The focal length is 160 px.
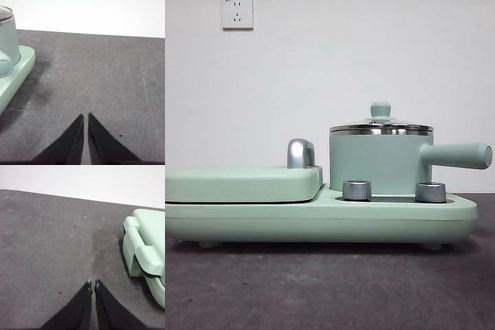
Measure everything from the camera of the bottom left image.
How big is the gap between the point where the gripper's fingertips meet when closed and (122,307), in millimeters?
44

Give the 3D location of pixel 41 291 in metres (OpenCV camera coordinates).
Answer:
(-0.065, 0.071, 0.257)

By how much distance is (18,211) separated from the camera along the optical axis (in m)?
0.508

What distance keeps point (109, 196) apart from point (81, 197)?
0.403ft

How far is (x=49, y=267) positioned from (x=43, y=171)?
0.488 meters

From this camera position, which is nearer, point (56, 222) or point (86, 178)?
point (56, 222)

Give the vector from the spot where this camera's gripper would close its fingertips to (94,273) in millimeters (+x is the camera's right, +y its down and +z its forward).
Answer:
(14, 20, 180)

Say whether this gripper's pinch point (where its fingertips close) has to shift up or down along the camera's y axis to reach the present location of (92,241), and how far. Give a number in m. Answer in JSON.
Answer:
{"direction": "up", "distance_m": 0.045}

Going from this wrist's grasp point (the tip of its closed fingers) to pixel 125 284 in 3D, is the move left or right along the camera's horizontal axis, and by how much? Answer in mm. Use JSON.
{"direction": "right", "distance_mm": 69}

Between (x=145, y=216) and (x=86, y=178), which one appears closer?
(x=145, y=216)

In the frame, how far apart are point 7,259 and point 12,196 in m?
0.398

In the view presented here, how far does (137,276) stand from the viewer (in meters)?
0.296

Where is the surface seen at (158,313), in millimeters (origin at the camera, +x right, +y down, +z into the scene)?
(120, 104, 239)

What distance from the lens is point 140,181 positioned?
2.109ft

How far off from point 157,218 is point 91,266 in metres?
0.181

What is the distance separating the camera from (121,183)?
650mm

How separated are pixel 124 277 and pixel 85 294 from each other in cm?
22.0

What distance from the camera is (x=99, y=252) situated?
0.361m

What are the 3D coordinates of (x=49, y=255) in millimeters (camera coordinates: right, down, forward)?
(-69, 16, 337)

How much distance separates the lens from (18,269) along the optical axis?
295mm

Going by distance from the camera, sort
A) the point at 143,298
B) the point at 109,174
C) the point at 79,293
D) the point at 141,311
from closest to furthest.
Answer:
the point at 79,293 → the point at 141,311 → the point at 143,298 → the point at 109,174

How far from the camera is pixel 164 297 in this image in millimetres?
210

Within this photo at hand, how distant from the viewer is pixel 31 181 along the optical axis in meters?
0.660

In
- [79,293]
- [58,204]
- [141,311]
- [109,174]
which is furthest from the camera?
[109,174]

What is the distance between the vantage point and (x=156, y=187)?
65.5cm

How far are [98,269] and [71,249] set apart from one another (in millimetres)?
83
